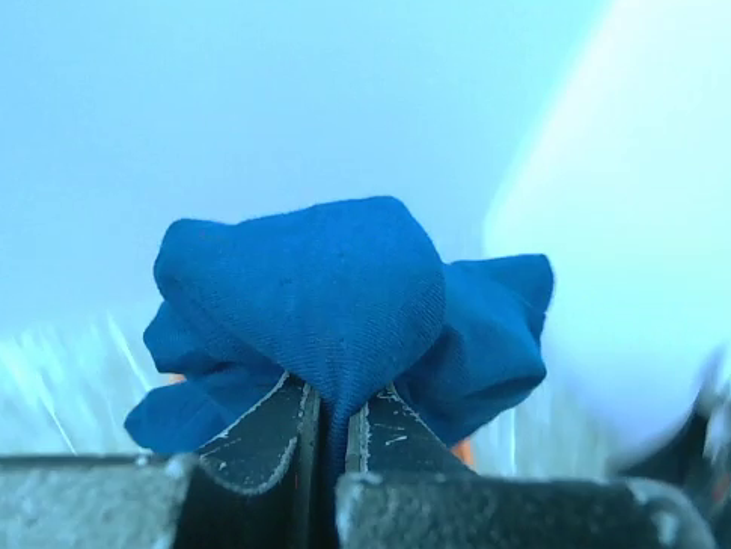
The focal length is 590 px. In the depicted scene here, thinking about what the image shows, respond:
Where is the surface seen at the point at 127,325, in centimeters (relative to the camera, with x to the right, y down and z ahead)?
(-30.2, 6.4, 74.7)

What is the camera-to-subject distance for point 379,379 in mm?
109

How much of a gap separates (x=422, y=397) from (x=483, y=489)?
0.364 ft

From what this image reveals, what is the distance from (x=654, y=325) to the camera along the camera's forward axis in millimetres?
759

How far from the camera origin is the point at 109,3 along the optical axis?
47.2 centimetres

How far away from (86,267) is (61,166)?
5.59 inches

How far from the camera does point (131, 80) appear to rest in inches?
20.76

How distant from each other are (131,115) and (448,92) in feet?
1.205

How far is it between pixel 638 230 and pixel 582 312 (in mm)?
158

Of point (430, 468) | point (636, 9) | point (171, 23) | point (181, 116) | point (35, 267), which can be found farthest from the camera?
point (636, 9)

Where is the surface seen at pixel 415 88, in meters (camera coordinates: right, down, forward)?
(0.058, -0.216, 0.689)

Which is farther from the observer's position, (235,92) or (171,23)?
(235,92)

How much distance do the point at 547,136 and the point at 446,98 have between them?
0.672ft

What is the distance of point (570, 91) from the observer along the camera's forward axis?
0.804 m

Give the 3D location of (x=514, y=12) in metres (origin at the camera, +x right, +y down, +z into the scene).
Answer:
(0.171, -0.299, 0.676)

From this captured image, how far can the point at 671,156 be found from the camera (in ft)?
2.291

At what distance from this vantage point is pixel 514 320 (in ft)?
0.536

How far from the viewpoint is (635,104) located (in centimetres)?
72.6

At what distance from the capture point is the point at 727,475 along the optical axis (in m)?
0.391

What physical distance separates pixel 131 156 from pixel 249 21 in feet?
0.570

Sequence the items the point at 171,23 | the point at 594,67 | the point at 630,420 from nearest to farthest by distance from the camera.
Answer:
the point at 171,23 < the point at 594,67 < the point at 630,420

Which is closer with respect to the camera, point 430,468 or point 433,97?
point 430,468

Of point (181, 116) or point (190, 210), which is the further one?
point (190, 210)
